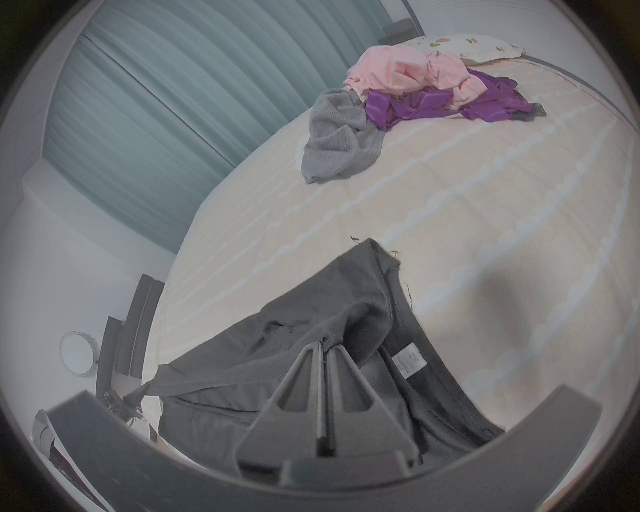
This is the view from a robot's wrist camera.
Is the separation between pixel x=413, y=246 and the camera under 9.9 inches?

yes

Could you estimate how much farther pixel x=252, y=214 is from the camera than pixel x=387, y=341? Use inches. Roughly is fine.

That's about 11 inches.

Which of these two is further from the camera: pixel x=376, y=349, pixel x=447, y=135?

I think pixel x=447, y=135.

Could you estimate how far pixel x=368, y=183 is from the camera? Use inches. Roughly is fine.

9 inches, roughly.

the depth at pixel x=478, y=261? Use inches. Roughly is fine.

Around 4 inches.

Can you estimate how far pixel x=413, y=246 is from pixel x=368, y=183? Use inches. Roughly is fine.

Roughly 5 inches in a straight line.

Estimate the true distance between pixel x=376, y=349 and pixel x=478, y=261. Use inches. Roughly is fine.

My estimate is 4 inches.

